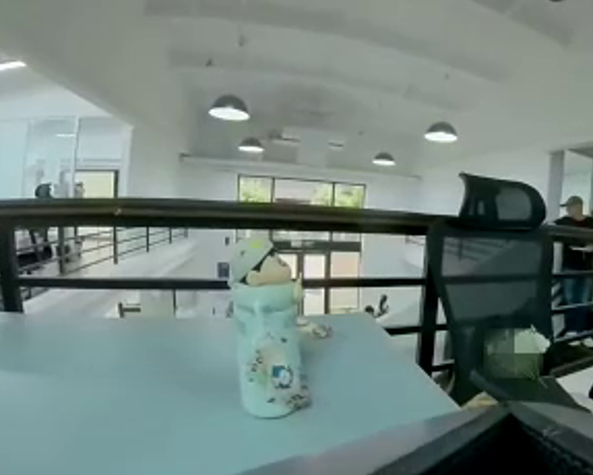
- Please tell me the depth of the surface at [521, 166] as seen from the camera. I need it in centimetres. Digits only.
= 415.9
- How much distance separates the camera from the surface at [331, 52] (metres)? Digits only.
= 4.611
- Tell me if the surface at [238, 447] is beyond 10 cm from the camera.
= Yep.
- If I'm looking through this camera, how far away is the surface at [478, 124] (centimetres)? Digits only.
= 512.2
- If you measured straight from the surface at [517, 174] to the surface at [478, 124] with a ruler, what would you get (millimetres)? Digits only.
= 1467
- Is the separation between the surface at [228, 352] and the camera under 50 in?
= Yep.
